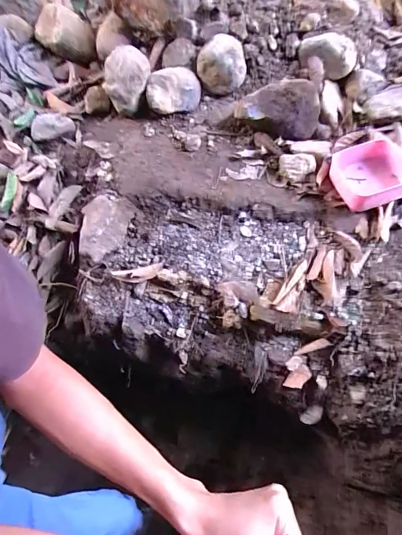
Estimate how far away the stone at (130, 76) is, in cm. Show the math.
Edges: (127, 44), (127, 116)
Actual size: about 15.9 cm
Size in the image = 116 - 44 = 72 px
Focal length: about 350 px
Depth = focal length * actual size / size in the image = 350 * 15.9 / 72 = 77.3 cm
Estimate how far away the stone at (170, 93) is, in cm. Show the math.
Edges: (145, 90), (201, 90)
Actual size: about 12.3 cm
Size in the image = 201 - 145 = 56 px
Depth = focal length * actual size / size in the image = 350 * 12.3 / 56 = 76.9 cm
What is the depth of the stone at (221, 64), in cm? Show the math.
Edges: (221, 33), (221, 95)
Actual size: about 13.5 cm
Size in the image = 95 - 33 = 62 px
Depth = focal length * actual size / size in the image = 350 * 13.5 / 62 = 76.2 cm
